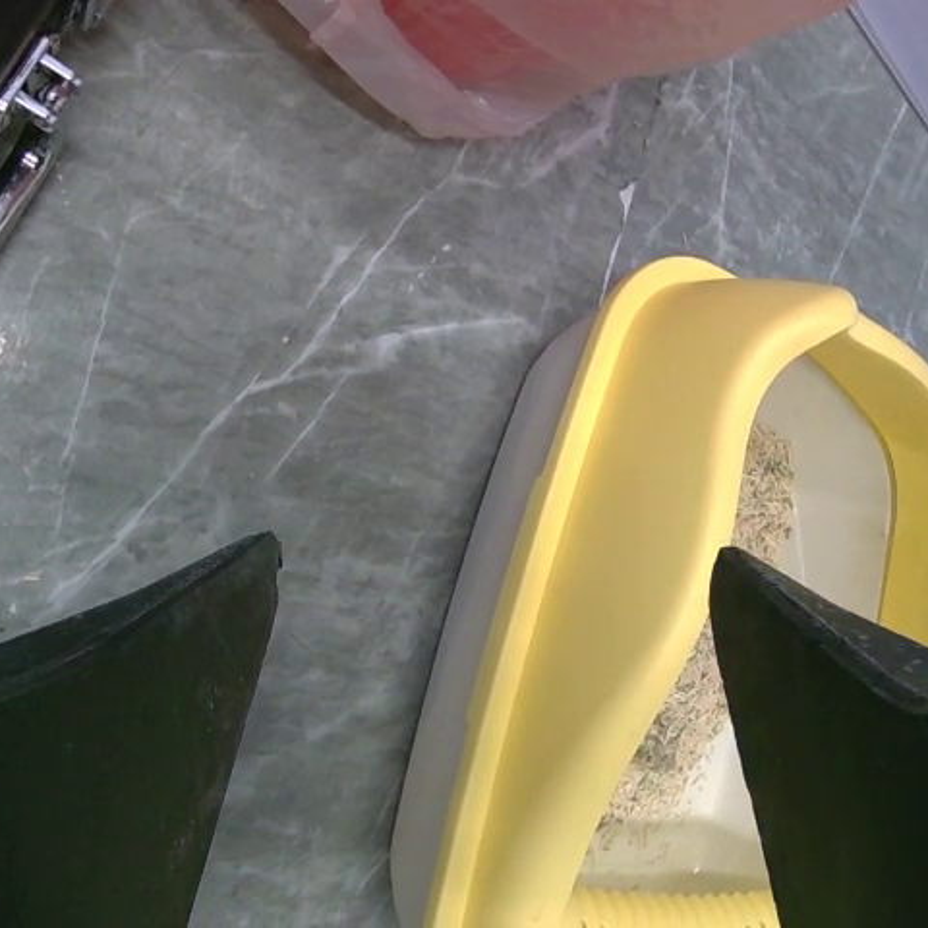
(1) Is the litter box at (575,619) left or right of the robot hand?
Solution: Right
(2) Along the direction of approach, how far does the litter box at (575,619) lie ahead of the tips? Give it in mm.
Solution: 57 mm
